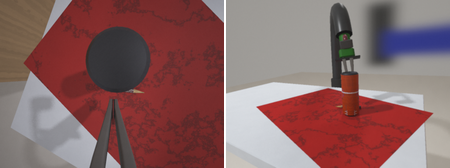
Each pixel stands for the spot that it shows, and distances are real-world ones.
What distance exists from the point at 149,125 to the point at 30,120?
315 millimetres

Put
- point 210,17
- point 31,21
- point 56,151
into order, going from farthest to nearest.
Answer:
point 31,21
point 56,151
point 210,17

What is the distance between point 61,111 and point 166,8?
33.3 centimetres

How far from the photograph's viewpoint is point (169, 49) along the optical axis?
18.4cm

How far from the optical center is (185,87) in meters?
0.188

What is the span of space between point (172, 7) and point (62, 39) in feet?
0.799

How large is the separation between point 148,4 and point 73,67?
212 mm

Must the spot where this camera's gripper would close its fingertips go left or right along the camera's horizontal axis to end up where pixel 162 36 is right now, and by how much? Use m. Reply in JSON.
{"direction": "right", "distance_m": 0.102}

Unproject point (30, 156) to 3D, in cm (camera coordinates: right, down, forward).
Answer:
(-96.3, 86.0, 104.6)

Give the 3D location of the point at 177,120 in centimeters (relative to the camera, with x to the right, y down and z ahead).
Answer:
(14.7, 8.2, 19.7)

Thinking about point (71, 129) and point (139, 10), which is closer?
point (139, 10)

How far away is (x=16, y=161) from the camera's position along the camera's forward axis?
3.548 ft

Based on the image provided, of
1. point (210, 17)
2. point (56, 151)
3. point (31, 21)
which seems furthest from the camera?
point (31, 21)

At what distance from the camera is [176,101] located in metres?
0.193

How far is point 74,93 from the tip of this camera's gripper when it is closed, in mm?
121

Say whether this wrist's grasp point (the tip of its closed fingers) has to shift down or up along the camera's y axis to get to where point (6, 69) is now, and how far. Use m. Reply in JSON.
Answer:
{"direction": "up", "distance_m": 0.101}

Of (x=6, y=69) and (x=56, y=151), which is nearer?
(x=56, y=151)

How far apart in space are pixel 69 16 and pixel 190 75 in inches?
11.72

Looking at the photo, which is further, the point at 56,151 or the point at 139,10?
the point at 56,151

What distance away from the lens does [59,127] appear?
0.235 meters

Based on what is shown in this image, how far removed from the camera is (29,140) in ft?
3.359

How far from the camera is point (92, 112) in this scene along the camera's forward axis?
0.219 meters

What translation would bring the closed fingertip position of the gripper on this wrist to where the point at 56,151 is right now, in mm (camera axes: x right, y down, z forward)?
(-157, 155, 97)

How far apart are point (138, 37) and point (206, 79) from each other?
213 mm

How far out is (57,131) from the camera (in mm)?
237

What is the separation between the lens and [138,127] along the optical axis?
20.9 cm

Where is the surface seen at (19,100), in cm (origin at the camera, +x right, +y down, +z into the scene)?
(-103.9, 17.9, 98.5)
